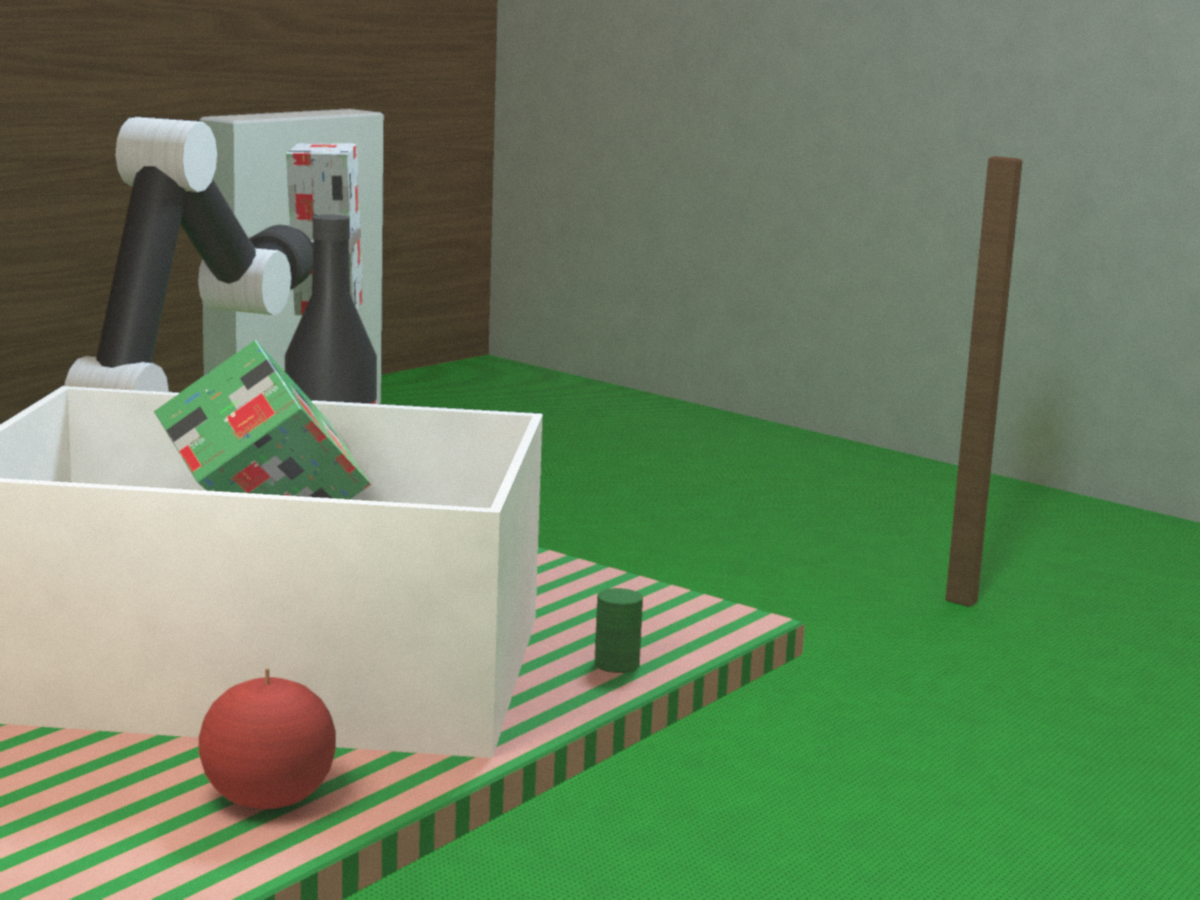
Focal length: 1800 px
(1) From the camera's viewpoint, is pixel column 129, row 421 closer in than the box at column 258, row 433?
Solution: No.
(2) How far is the box at column 258, row 433 from the cylinder at column 618, row 630 in meters? Number only.
Solution: 0.30
(3) How far into the scene is the cylinder at column 618, row 630, counting from the camera in meters? Number only.
Solution: 1.33
(4) please estimate depth for pixel column 50, row 777
Use meters. Number only.
Solution: 1.13
(5) Say the depth of pixel column 1178, row 710. Use meters. Number only.
Solution: 3.02
(6) If you measured straight from pixel column 650, row 706 to pixel column 1178, row 710 with a ruler, what would you get in meters? Number only.
Solution: 1.98
(7) What's the depth of pixel column 760, row 898 in this frame in meters? Number only.
Solution: 2.35
